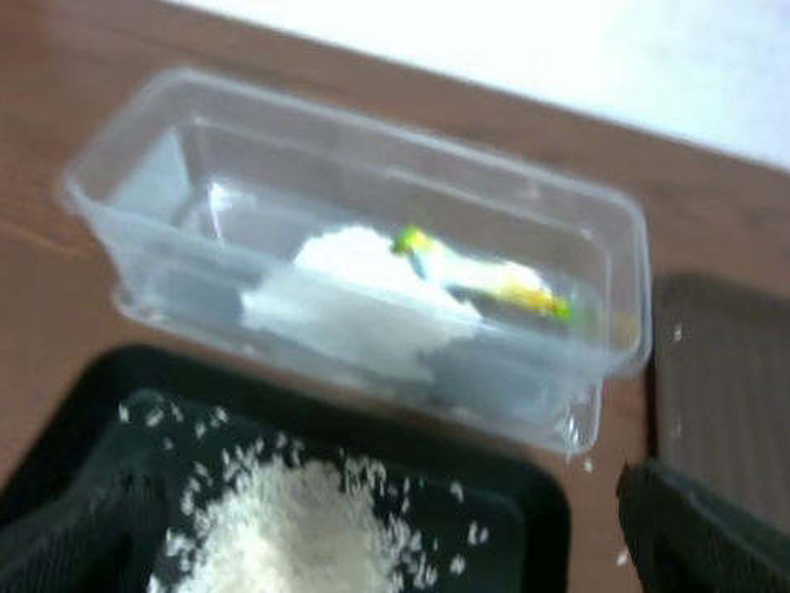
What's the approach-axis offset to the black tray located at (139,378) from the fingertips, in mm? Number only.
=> 190
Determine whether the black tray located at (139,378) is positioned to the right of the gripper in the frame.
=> no
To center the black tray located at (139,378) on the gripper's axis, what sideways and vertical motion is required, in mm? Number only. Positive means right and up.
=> [-150, -109]
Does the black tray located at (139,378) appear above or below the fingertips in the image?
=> above
